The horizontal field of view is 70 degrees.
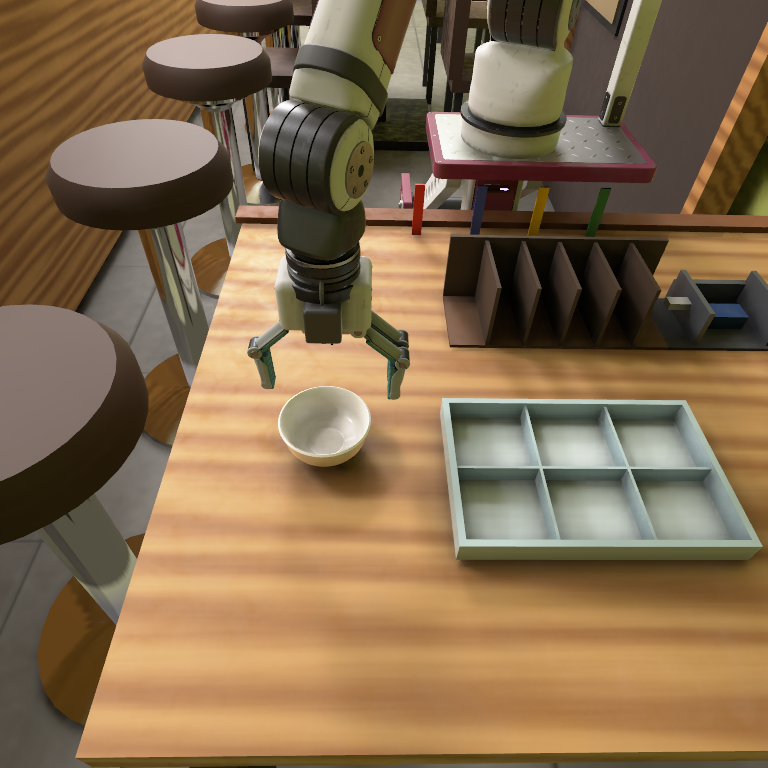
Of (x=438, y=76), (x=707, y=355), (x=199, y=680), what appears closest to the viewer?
(x=199, y=680)

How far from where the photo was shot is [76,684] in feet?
3.767

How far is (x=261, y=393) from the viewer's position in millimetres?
682

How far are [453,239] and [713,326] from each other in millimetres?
391

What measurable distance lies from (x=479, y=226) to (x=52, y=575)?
1270mm

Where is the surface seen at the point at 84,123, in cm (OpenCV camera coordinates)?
(-106.9, -93.0, 197.2)

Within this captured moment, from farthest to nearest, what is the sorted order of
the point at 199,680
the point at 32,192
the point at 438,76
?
the point at 438,76 > the point at 32,192 > the point at 199,680

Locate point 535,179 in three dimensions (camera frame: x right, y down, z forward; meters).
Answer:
(0.238, -0.321, 0.867)

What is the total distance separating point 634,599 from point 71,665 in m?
1.180

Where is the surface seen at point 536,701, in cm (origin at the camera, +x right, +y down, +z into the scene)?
(12.6, 26.1, 45.4)

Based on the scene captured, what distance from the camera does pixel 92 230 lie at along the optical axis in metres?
2.036

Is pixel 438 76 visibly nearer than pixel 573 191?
No

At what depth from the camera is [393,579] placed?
0.523 metres

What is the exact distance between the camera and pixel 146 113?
2518 mm

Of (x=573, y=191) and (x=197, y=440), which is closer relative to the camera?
(x=197, y=440)

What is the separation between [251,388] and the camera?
68.7 cm

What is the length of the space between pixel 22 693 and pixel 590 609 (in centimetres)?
122.9

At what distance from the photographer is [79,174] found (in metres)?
1.101

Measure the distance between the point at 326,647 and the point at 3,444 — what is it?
17.85 inches

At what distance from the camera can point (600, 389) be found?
0.703 m

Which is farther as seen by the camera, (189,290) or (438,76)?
(438,76)

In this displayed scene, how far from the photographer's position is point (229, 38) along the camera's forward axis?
5.759 feet

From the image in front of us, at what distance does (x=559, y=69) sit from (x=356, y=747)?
33.91 inches
